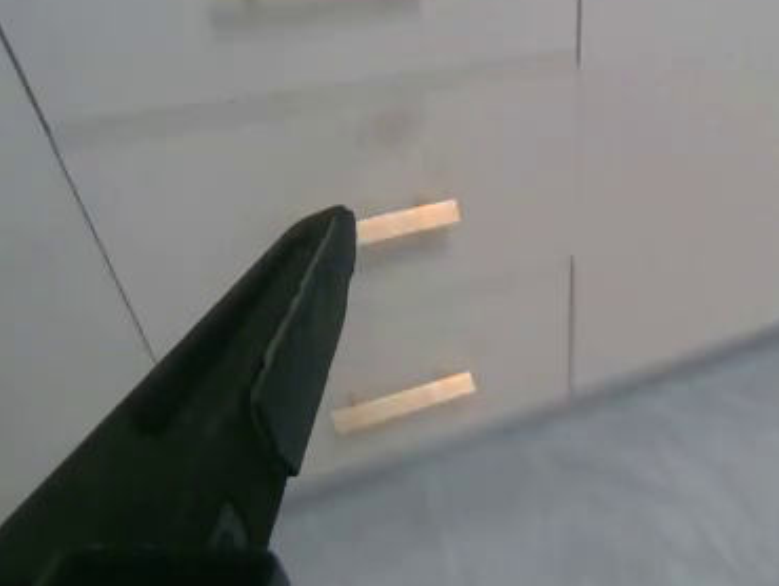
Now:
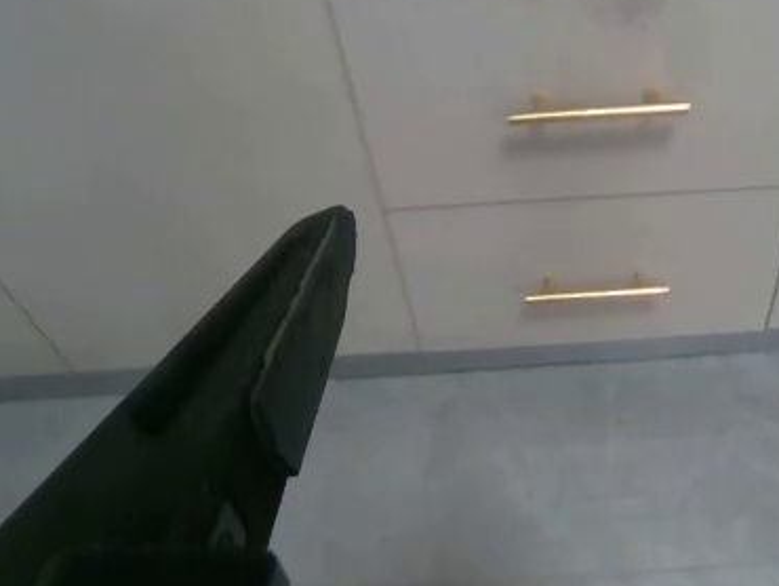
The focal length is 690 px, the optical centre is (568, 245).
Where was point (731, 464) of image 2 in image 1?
[567, 530]
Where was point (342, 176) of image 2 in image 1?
[99, 340]
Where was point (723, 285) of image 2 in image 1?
[522, 362]
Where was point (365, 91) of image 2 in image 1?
[115, 247]
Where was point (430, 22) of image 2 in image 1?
[181, 167]
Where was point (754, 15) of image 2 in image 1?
[499, 118]
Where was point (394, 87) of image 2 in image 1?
[149, 237]
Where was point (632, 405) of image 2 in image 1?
[461, 501]
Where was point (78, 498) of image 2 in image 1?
on the gripper
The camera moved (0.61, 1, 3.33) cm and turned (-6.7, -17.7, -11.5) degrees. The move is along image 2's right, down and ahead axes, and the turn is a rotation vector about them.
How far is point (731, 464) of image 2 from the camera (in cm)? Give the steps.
Same point in image 1: (567, 530)
Lens distortion: small
Corrected for the turn = (567, 530) rotated by (6.7, 17.7, 11.5) degrees = (731, 463)
Shift in y = 463 − 464 = -1 px, too small to triangulate
Estimated depth ≈ 75.7 cm
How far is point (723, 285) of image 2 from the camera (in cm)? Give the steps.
Same point in image 1: (522, 362)
Lens distortion: small
Corrected for the turn = (522, 362) rotated by (6.7, 17.7, 11.5) degrees = (722, 292)
Shift in y = 292 − 285 = 7 px, too small to triangulate
Estimated depth ≈ 80.5 cm
